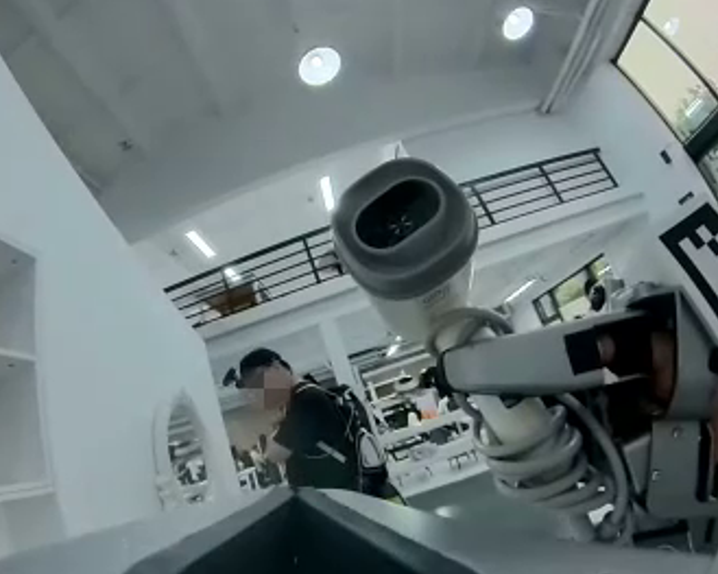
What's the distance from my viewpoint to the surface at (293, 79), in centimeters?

I'd estimate 412.7 centimeters.

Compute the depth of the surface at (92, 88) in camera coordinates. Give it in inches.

I'd say 117.0 inches.

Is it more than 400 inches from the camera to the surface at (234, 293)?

No.

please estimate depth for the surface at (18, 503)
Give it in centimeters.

Maybe 42.4 centimeters.

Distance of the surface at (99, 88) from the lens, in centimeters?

301.8 centimeters from the camera.

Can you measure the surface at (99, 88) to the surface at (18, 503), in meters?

I get 4.615 meters.

